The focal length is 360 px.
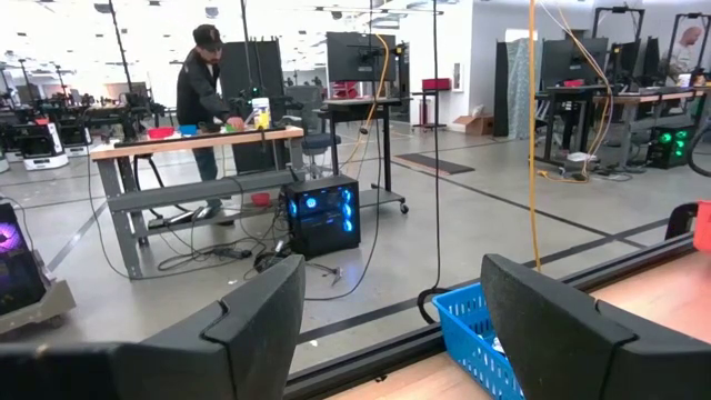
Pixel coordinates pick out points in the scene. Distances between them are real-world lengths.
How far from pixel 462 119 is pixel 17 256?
4.439 meters

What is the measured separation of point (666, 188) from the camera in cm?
263.5

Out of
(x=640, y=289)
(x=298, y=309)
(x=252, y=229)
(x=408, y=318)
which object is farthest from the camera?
(x=252, y=229)

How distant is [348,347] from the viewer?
1312mm

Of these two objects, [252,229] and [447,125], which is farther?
[447,125]

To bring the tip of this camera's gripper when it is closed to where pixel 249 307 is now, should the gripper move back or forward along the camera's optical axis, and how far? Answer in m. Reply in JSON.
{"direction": "back", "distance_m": 0.038}

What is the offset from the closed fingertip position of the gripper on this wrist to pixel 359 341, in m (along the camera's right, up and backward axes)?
(-0.006, -0.494, -1.224)

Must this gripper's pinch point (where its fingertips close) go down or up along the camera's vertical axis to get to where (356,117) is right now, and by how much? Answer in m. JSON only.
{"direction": "up", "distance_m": 0.580}

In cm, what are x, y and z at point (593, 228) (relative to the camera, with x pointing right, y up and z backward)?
(139.0, -14.7, -210.5)

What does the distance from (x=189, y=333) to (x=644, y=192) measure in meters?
3.311

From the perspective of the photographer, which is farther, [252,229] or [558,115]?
[558,115]

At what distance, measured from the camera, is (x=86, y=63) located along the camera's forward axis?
139.71 inches

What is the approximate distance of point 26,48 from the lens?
11.193 feet

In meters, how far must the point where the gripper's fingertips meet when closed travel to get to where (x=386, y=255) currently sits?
1.878

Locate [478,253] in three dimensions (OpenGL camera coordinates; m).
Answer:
(0.622, -0.262, -1.864)

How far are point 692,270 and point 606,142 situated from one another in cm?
330.5

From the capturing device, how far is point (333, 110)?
92.87 inches

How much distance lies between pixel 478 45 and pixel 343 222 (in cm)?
346.1

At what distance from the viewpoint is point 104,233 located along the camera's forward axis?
8.051ft

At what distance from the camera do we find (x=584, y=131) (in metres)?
3.221

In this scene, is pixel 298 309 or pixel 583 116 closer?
pixel 298 309

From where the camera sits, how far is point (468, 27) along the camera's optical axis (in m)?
4.327

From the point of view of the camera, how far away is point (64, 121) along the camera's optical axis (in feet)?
10.804

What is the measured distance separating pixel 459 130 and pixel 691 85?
2330 millimetres

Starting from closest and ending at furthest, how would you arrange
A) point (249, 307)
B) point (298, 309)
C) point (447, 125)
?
1. point (249, 307)
2. point (298, 309)
3. point (447, 125)

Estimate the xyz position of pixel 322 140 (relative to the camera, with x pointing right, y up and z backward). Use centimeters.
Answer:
(-24.9, 44.1, -252.6)

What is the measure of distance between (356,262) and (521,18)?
4.129 meters
